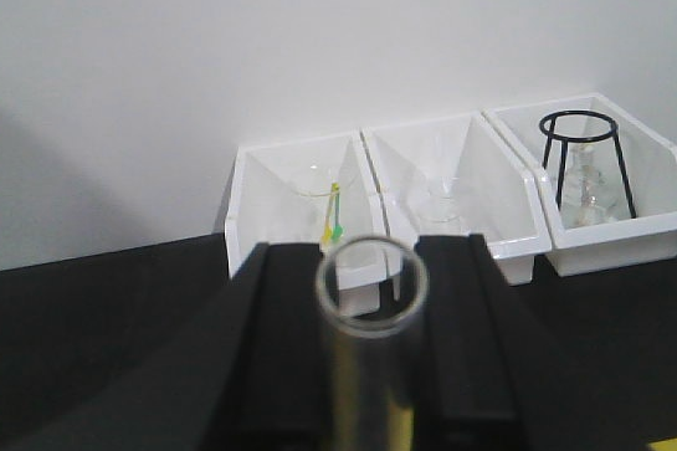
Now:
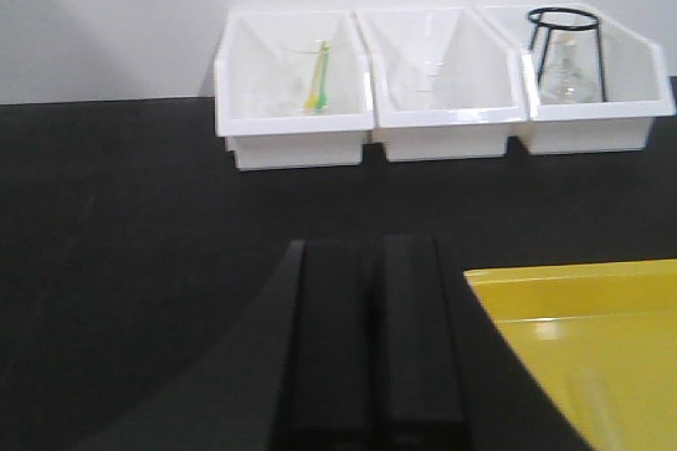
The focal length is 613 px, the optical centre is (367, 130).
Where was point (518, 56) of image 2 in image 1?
[536, 180]
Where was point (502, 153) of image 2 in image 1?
[529, 279]
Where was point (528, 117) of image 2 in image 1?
[552, 246]
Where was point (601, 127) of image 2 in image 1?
[631, 243]
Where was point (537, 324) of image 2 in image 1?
out of view
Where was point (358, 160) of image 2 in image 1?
[376, 306]
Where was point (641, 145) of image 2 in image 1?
[673, 254]
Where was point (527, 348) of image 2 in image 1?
out of view
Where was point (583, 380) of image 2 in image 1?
out of view
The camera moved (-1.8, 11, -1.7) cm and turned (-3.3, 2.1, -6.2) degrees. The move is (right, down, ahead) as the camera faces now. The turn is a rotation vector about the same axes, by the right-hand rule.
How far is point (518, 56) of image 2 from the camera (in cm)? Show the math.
Match in image 1: (536, 180)
Lens distortion: small
Without the rotation = (536, 180) rotated by (3.3, -2.1, 6.2) degrees = (507, 161)
Shift in y = 161 - 56 = 105 px
Pixels from centre = 161 - 130 = 31 px
Depth = (focal length × move down - pixels from centre × move ahead) / shift = (613 × 11 - 31 × (-1.7)) / 105 = (6743 - (-52.7)) / 105 = 6795.7 / 105 = 64.7 cm
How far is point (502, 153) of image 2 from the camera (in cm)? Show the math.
Match in image 1: (529, 279)
Lens distortion: small
Without the rotation = (529, 279) rotated by (3.3, -2.1, 6.2) degrees = (489, 256)
Shift in y = 256 - 153 = 103 px
Pixels from centre = 256 - 130 = 126 px
Depth = (focal length × move down - pixels from centre × move ahead) / shift = (613 × 11 - 126 × (-1.7)) / 103 = (6743 - (-214.2)) / 103 = 6957.2 / 103 = 67.5 cm
